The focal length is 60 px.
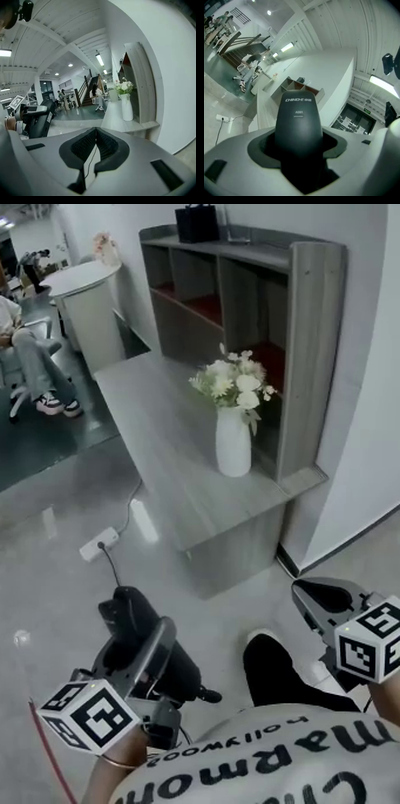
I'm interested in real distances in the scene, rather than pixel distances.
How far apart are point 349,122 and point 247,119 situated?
389.7 centimetres

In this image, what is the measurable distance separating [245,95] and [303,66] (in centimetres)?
163.8

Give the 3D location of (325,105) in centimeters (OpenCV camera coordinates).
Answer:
(28.8, 9.1, 67.7)

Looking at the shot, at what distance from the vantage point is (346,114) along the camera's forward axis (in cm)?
258.3

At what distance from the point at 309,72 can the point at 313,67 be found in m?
0.16

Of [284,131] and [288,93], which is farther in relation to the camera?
[288,93]

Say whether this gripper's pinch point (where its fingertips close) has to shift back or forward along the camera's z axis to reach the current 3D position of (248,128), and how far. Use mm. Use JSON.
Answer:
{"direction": "forward", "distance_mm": 370}

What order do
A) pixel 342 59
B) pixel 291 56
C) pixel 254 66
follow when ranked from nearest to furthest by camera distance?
pixel 342 59
pixel 254 66
pixel 291 56

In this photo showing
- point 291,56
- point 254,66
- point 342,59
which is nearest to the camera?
point 342,59

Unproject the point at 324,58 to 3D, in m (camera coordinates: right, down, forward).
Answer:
(0.536, -0.919, 1.144)

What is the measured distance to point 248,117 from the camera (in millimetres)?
992

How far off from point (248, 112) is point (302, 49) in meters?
2.94

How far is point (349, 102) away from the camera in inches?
104.59

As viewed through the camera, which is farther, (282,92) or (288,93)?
(282,92)

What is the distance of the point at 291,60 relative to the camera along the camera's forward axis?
7.239 feet

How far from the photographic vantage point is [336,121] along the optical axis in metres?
2.63

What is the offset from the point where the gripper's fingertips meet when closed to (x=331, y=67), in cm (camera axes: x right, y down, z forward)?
(52.8, -59.4, 79.0)

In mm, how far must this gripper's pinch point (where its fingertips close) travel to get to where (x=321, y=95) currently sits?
608

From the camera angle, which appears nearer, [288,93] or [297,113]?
[297,113]

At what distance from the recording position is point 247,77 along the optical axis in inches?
39.69

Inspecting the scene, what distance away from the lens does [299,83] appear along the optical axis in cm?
89.0

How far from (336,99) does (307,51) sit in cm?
223.3

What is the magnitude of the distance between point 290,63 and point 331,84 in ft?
6.51

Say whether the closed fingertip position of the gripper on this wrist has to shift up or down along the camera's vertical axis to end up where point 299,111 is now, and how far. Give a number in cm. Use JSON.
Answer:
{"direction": "up", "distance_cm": 3.4}

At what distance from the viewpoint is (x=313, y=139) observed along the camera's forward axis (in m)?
0.06

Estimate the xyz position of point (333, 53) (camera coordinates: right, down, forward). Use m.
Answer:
(0.767, -1.068, 1.090)

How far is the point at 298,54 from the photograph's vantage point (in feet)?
7.55
